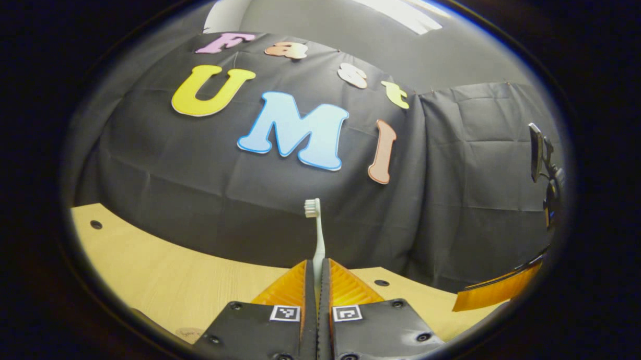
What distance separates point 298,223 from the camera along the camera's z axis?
63.5 centimetres

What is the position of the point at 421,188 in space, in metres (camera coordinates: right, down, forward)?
(0.623, 0.054, 0.897)

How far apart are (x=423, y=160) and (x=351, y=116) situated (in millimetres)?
571

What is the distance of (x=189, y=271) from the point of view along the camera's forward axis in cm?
24.6

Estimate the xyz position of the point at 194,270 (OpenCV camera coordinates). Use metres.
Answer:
(-0.311, 0.250, 0.263)

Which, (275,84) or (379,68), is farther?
(379,68)

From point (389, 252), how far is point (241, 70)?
135.7 cm

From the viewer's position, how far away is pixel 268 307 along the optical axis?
0.054 meters

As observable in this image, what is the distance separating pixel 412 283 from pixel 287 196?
0.648 metres

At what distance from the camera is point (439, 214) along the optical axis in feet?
2.507

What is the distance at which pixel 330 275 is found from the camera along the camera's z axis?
0.097 m

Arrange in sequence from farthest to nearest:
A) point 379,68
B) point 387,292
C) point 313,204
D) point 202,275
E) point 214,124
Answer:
point 379,68
point 214,124
point 387,292
point 202,275
point 313,204

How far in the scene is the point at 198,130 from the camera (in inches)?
20.30

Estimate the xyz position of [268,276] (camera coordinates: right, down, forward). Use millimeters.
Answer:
(-154, 323, 401)

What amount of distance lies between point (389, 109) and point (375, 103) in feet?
0.378

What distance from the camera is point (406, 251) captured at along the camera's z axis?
851 mm

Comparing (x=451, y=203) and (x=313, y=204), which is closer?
(x=313, y=204)

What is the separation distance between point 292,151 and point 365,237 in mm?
560

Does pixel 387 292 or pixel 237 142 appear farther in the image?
pixel 237 142

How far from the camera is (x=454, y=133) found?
0.789 metres

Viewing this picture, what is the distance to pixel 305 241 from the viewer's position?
2.086 ft

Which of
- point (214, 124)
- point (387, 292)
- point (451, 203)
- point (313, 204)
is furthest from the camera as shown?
point (451, 203)

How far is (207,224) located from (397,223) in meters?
0.914
